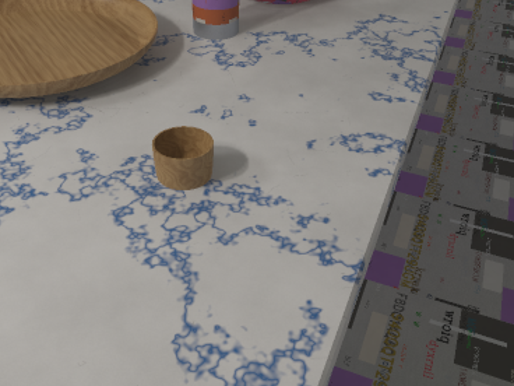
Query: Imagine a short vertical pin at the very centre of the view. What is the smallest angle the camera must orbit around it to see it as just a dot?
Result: 52 deg
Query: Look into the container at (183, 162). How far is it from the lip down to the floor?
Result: 2.0cm
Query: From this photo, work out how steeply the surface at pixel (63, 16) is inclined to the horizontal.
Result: 1 deg
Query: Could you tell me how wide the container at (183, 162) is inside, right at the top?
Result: 3.6cm
